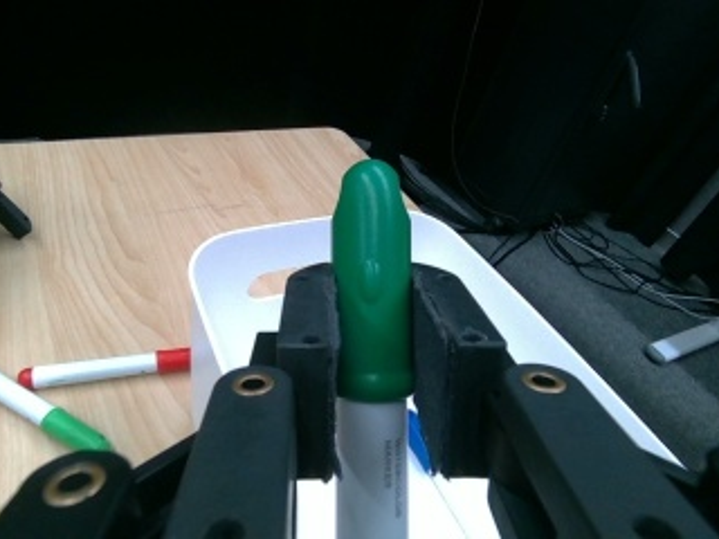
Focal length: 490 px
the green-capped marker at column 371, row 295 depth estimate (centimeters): 9.6
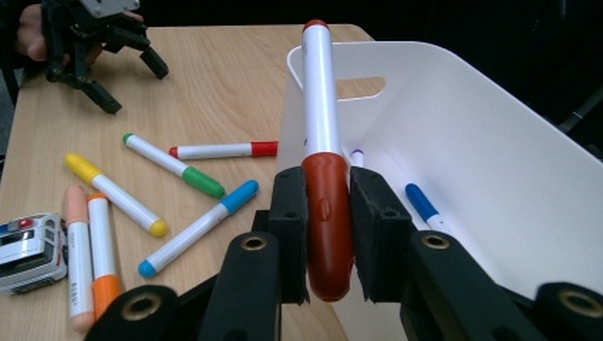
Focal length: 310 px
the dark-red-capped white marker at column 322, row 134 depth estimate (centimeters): 12.4
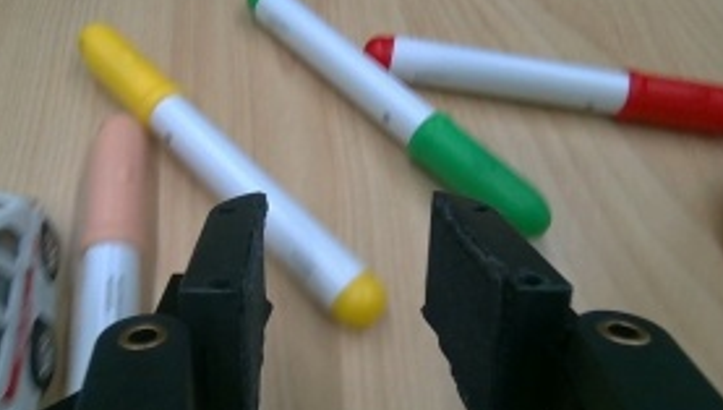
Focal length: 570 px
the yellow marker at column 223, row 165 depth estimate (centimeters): 15.7
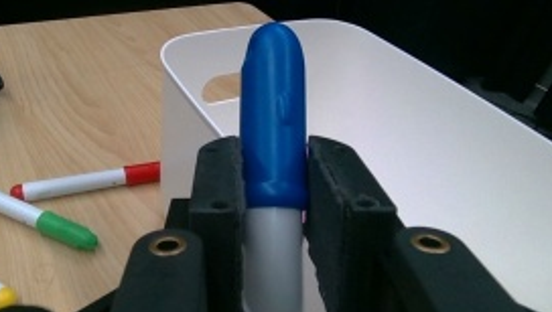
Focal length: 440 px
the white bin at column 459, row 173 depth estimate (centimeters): 32.5
